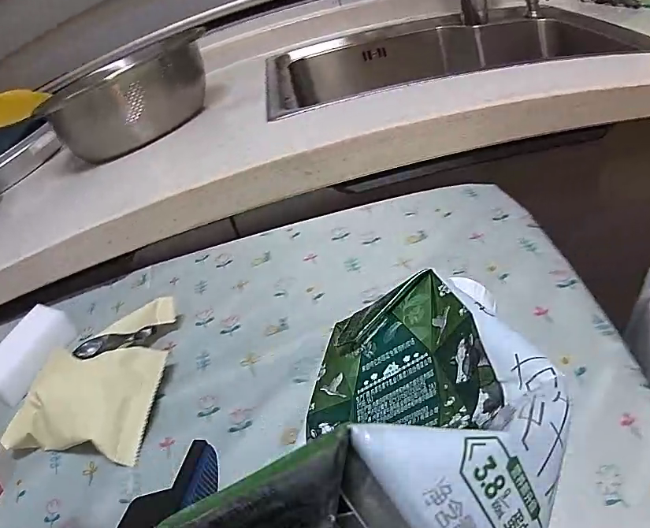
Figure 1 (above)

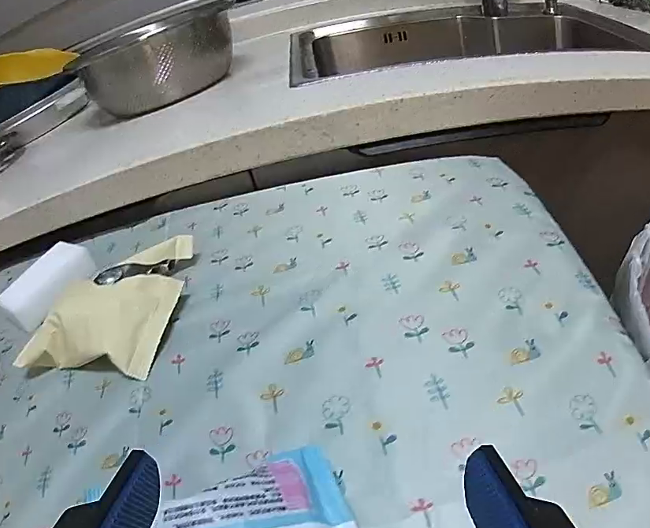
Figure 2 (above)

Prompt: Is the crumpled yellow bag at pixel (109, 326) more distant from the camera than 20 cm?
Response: Yes

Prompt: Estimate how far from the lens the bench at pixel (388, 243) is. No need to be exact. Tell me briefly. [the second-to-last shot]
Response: About 39 cm from the camera.

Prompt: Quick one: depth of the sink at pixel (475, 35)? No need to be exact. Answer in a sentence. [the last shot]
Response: It's about 84 cm away.

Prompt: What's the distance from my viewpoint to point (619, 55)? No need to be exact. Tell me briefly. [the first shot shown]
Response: 49 cm, roughly.

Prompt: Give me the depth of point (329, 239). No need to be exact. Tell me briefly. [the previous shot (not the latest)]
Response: Somewhere near 42 cm.

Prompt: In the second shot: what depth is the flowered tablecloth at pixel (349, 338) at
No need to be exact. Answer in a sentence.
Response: It's about 30 cm away.

